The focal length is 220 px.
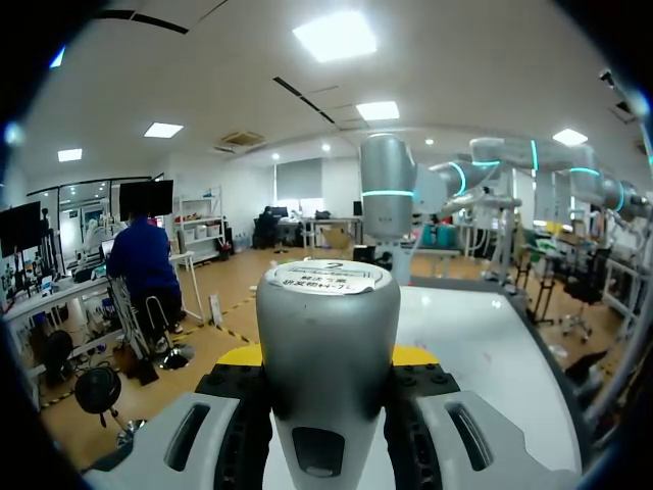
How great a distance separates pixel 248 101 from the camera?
90.32 inches

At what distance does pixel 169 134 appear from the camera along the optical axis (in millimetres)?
2529

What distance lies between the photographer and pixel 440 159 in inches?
174.49

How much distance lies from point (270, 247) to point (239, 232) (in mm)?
968

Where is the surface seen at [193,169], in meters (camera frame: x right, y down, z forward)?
(-3.167, -1.894, 3.946)

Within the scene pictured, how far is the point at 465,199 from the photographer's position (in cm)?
140.5

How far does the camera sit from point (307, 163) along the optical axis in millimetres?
5425

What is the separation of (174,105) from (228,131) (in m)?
1.412

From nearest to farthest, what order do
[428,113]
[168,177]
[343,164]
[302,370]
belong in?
[302,370], [428,113], [168,177], [343,164]

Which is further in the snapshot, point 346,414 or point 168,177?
point 168,177

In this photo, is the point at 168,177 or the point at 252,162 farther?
the point at 252,162

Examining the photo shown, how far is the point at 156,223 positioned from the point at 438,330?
2.462m

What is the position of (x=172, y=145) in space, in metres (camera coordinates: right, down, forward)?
(-3.202, -2.163, 3.076)

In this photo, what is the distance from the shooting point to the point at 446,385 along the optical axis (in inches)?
2.35

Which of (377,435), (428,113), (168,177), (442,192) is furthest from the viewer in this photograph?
(168,177)

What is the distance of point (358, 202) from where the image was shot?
4867 millimetres

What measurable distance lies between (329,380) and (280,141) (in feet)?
16.384

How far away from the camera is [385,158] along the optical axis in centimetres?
34.4

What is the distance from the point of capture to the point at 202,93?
1775 mm

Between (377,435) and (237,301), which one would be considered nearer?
(377,435)

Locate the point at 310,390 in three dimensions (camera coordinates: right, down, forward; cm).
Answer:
(-0.7, 4.7, 6.3)

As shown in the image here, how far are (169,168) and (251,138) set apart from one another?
6.503ft

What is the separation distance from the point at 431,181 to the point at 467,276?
10.655ft
